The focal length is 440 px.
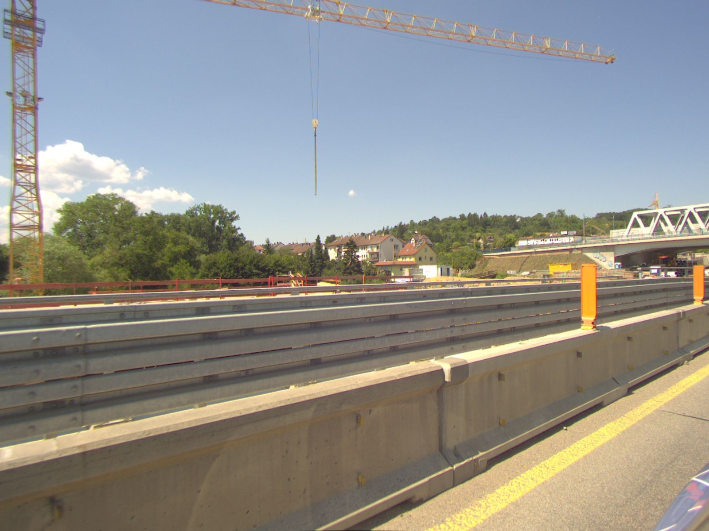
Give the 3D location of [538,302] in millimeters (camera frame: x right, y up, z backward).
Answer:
(2723, -521, -6505)

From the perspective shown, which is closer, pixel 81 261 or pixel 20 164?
pixel 20 164

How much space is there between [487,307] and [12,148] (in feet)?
131

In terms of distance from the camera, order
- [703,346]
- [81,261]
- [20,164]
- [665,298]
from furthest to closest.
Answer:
1. [81,261]
2. [20,164]
3. [665,298]
4. [703,346]

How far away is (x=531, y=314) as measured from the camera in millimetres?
6295

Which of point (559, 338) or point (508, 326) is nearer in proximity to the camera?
point (508, 326)

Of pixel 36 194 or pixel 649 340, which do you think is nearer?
pixel 649 340

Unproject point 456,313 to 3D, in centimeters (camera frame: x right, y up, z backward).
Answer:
(122, -56, -524)

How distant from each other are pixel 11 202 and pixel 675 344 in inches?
1606

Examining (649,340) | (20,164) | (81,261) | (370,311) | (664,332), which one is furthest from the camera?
(81,261)

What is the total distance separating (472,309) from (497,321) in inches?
18.7

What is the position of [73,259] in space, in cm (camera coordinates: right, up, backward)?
(-3608, 74, -5645)

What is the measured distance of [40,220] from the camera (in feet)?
112

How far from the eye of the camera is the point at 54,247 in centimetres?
5338

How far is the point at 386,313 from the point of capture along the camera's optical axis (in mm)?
4584

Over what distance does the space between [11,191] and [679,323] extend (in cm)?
4097

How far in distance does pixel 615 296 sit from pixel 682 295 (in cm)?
407

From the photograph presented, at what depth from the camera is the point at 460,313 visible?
5304mm

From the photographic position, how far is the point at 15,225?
113 feet

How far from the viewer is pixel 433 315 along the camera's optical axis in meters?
4.99

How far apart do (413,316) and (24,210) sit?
38.8m

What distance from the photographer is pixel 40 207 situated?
34.1 meters

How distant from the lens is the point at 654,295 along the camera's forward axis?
31.0 ft
